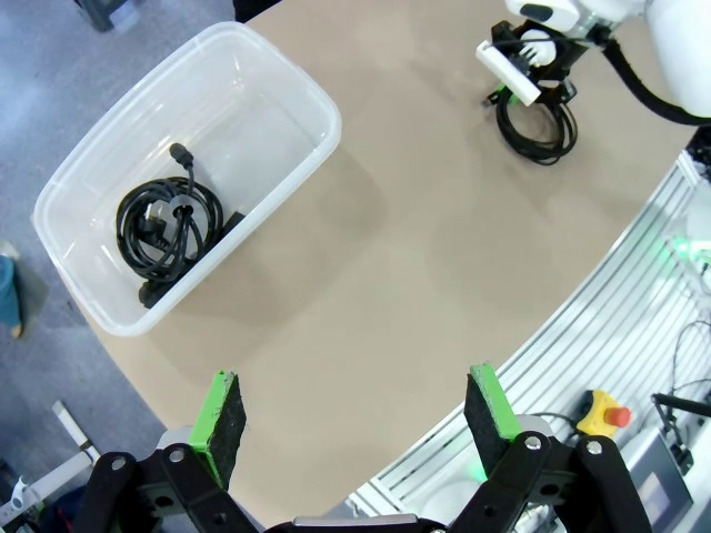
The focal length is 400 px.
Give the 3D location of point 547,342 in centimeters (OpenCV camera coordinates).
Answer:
(34.3, 12.2, 65.7)

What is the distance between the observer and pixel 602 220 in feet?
1.709

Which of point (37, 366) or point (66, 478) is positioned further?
point (37, 366)

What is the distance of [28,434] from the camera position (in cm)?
123.5

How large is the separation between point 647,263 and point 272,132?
2.469 ft

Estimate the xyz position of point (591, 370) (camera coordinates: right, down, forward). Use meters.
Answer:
(0.452, 0.183, 0.663)

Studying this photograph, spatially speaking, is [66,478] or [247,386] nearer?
[247,386]

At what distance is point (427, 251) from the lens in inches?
19.65

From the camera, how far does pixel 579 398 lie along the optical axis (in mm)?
659

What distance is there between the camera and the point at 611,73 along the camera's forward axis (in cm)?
53.9

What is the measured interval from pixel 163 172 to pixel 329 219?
0.224 metres

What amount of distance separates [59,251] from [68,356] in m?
1.264

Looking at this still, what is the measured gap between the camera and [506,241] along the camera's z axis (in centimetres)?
50.7

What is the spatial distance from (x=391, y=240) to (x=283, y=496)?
364mm

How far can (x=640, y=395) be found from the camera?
2.203 ft

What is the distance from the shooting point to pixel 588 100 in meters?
0.530

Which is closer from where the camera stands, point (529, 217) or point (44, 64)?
point (529, 217)
